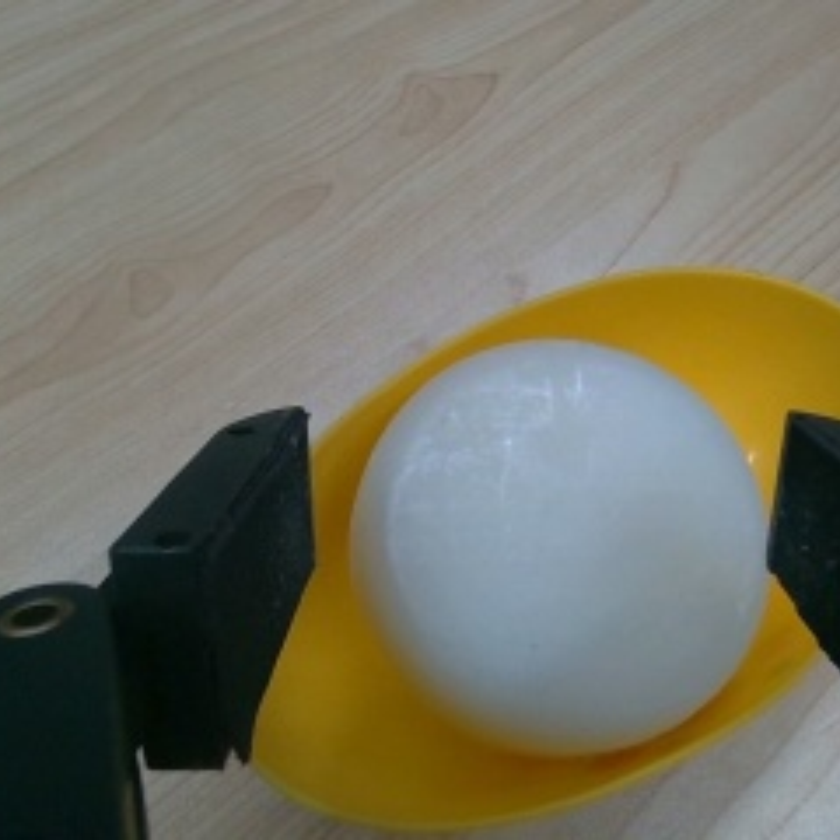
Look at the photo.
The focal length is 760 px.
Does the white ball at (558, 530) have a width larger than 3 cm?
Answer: Yes
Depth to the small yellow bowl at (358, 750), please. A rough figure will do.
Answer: 11 cm
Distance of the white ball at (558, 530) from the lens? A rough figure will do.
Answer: 11 cm
